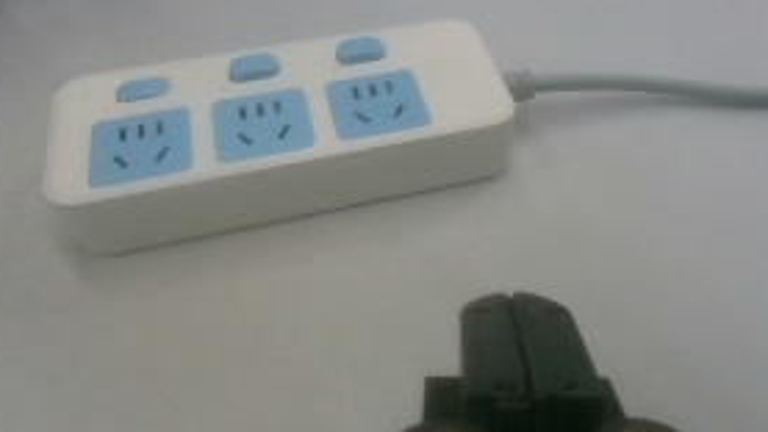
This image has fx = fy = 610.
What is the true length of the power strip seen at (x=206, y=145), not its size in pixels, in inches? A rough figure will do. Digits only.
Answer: 6
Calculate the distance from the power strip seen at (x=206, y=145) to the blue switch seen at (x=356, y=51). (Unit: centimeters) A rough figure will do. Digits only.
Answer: 7
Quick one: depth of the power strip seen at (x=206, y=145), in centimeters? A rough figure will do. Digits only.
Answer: 21
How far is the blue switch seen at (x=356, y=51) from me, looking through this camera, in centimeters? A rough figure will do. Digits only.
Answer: 24
